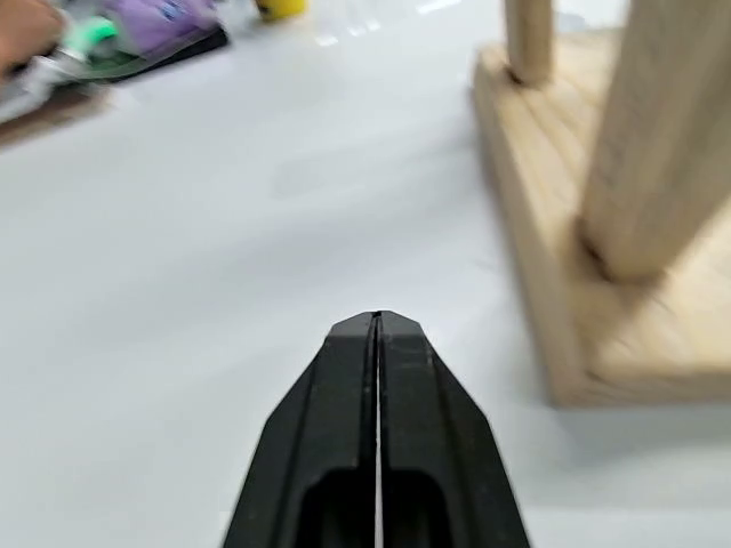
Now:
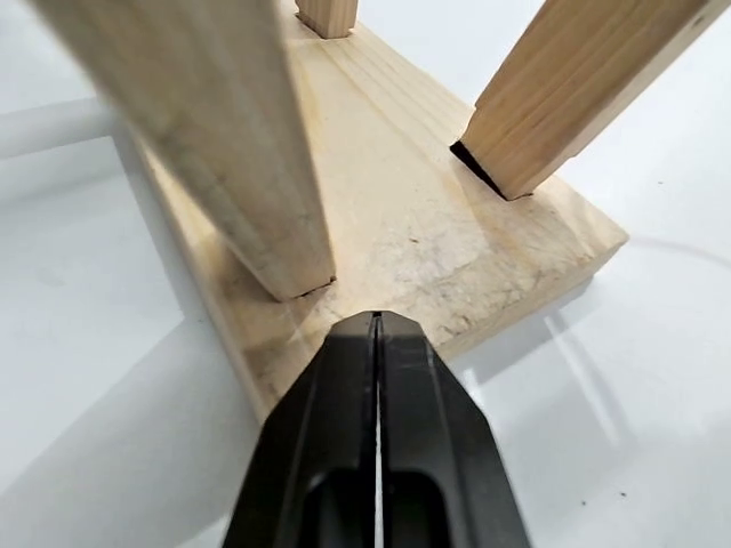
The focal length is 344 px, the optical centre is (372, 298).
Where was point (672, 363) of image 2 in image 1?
out of view
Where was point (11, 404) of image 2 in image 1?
[499, 344]
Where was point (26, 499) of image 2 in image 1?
[554, 418]
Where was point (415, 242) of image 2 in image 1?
out of view
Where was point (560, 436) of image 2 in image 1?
out of view
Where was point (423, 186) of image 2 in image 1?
out of view
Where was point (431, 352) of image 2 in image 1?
on the gripper
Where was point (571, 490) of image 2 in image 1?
out of view
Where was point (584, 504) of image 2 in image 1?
out of view
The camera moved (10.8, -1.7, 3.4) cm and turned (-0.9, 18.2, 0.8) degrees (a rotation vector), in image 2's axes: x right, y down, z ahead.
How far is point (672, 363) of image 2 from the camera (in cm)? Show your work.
In image 1: out of view, so can't triangulate
Depth ~ 12.9 cm
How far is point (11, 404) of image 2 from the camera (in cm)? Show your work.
In image 1: (499, 344)
Lens distortion: small
With the camera's turn undone = (499, 344) rotated by (0.9, -18.2, -0.8) degrees = (385, 335)
Disparity in x = 385 - 11 = 374 px
Pixels from centre = 385 - 372 = 13 px
Depth = (focal length * move right - pixels from centre * move ahead) / disparity = (344 * 10.8 - 13 * 3.4) / 374 = (3715.2 - 44.2) / 374 = 3671 / 374 = 9.8 cm
